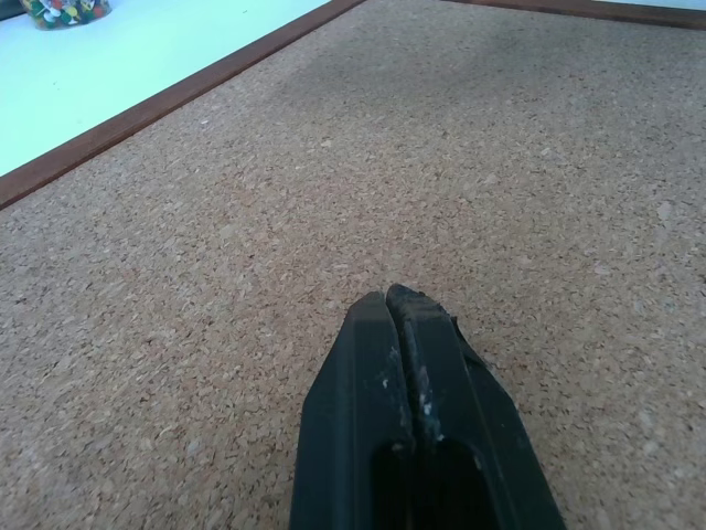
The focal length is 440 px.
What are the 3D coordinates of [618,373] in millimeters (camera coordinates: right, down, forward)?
(57, 23, 93)

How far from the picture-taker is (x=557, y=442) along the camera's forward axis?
85mm

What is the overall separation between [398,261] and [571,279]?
4.5 cm

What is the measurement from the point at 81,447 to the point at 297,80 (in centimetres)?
17.1

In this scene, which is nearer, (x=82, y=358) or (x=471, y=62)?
(x=82, y=358)

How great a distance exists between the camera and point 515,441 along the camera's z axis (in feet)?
0.20

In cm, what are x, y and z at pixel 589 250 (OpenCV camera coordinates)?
(6.4, -0.5, 11.7)

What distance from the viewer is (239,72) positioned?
0.21 meters

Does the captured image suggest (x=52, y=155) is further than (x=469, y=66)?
No

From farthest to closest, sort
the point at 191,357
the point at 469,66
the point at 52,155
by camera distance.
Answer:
1. the point at 469,66
2. the point at 52,155
3. the point at 191,357

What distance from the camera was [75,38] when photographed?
0.986 ft

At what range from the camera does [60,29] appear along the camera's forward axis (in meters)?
0.32

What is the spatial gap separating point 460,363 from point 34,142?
0.22 m

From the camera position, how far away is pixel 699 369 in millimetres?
92

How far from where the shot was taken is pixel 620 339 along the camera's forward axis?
98 mm

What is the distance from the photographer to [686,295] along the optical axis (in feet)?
0.34

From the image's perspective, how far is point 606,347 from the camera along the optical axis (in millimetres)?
97

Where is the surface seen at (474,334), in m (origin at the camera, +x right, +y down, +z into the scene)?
(0.029, 0.015, 0.103)

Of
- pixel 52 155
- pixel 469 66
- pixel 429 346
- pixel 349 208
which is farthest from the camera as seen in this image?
pixel 469 66

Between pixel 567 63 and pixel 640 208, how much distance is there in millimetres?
98

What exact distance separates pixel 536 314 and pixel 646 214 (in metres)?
0.05

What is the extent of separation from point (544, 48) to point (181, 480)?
0.736 ft

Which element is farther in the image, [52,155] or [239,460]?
[52,155]
